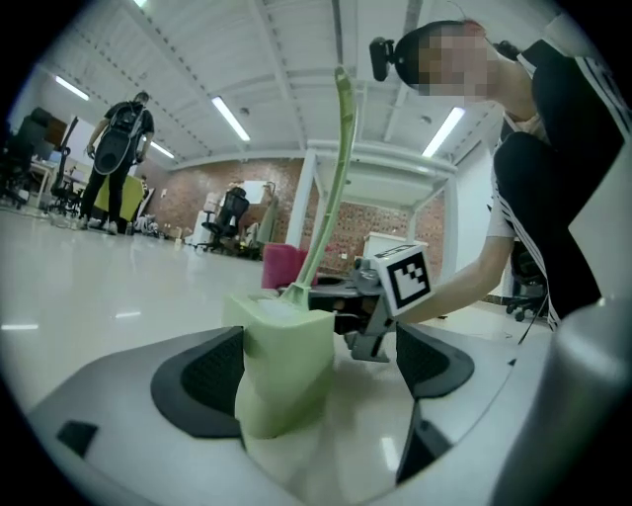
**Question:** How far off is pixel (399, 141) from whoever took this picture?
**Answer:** 2.49m

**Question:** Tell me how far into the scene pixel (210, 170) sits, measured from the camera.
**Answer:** 3.41m

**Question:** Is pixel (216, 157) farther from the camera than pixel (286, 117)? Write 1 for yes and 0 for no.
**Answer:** 1

